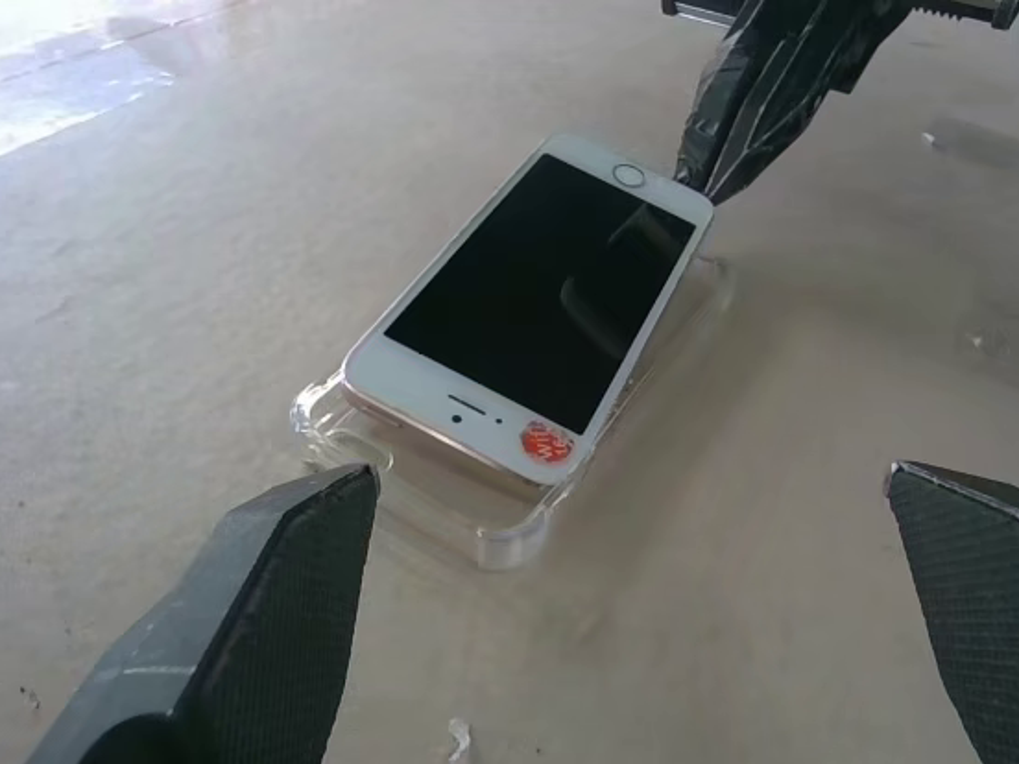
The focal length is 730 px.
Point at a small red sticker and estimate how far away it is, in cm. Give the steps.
Location: (543, 443)
Edges: (523, 433), (568, 456)
Size in pixels = √((568 - 523)² + (456 - 433)²) = 51 px
Physical size ≈ 1.1 cm
Distance = focal length · physical size / size in pixels = 730 · 1.1 / 51 = 15.7 cm
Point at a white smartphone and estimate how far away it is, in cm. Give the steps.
Location: (506, 351)
Edges: (440, 253), (637, 356)
Size in pixels = √((637 - 440)² + (356 - 253)²) = 222 px
Physical size ≈ 5.5 cm
Distance = focal length · physical size / size in pixels = 730 · 5.5 / 222 = 18.1 cm
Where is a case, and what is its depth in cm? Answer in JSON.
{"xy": [453, 502], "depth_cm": 14.9}
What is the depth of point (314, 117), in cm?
24.1
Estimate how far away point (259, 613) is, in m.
0.066
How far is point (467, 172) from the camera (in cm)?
23.5
